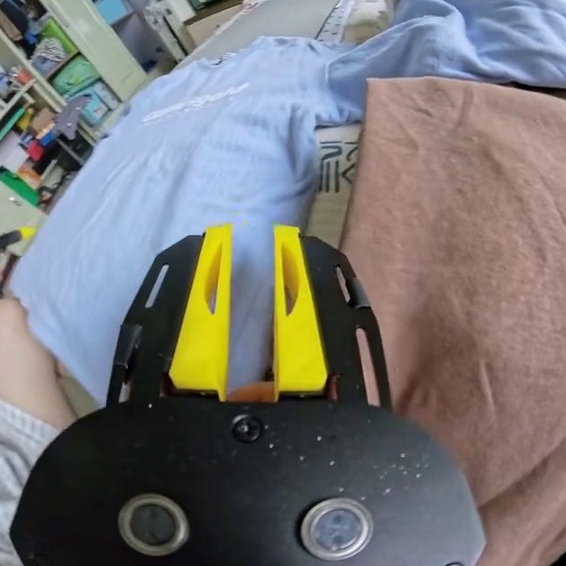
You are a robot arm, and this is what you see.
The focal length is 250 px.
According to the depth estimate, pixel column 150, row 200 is 31.3 centimetres from the camera.
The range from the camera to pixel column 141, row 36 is 167.4 centimetres.
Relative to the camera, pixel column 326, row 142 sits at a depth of 28.4 centimetres.
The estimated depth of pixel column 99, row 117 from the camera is 170.6 centimetres.
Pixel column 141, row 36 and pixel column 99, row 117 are 122.6 centimetres apart.
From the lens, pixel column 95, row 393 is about 25.0 centimetres away.
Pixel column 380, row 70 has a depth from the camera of 23.6 centimetres.
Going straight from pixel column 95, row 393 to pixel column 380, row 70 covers 54.2 centimetres.
